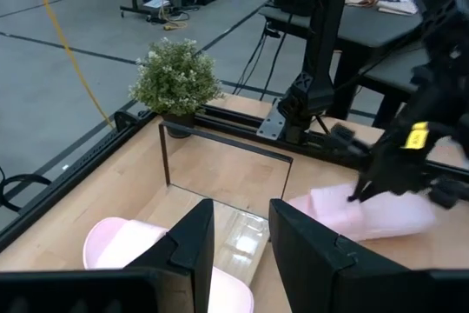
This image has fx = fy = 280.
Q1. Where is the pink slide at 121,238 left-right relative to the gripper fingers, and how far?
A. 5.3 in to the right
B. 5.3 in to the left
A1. B

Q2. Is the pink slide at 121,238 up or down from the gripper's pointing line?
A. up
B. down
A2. B

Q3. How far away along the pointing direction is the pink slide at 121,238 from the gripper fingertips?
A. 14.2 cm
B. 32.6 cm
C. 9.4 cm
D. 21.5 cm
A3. D

